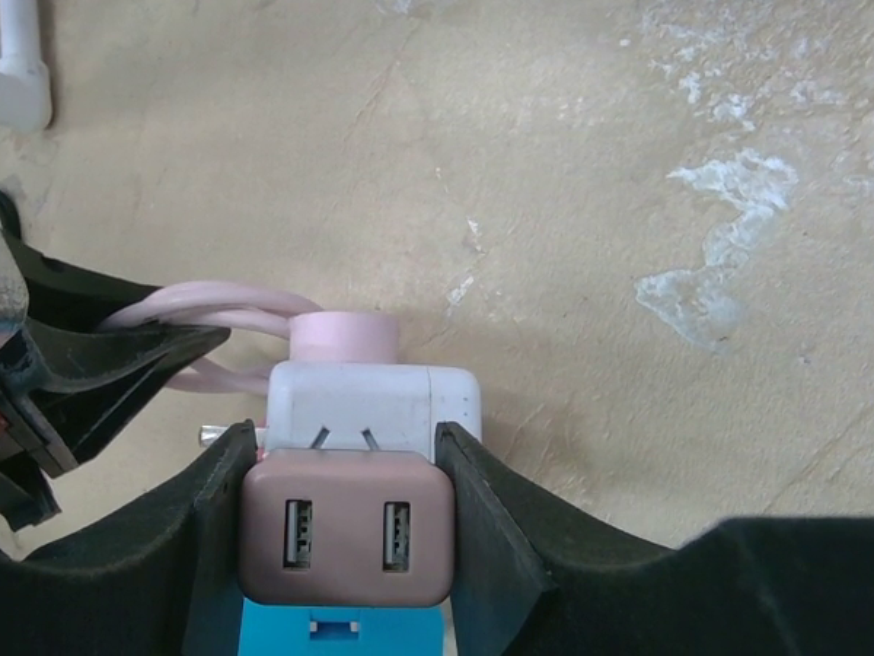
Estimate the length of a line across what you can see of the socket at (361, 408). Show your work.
Physical size ≈ 5.6 cm
Opposite edges: (266, 402), (480, 417)
Size in the image = sqrt((480 - 266)^2 + (417 - 402)^2) = 215 px
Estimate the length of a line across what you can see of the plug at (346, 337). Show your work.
Physical size ≈ 3.1 cm
Opposite edges: (290, 336), (398, 338)
Size in the image = sqrt((398 - 290)^2 + (338 - 336)^2) = 108 px
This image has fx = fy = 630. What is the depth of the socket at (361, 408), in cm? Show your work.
Depth = focal length * physical size / size in the image = 630 * 5.6 / 215 = 16.4 cm
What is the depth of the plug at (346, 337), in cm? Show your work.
Depth = focal length * physical size / size in the image = 630 * 3.1 / 108 = 18.1 cm
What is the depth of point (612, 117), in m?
0.210
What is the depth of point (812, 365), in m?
0.173
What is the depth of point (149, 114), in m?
0.371
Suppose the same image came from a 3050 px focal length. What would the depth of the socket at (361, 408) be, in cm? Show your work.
Depth = focal length * physical size / size in the image = 3050 * 5.6 / 215 = 79.4 cm
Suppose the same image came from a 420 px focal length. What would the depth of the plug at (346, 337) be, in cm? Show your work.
Depth = focal length * physical size / size in the image = 420 * 3.1 / 108 = 12.1 cm
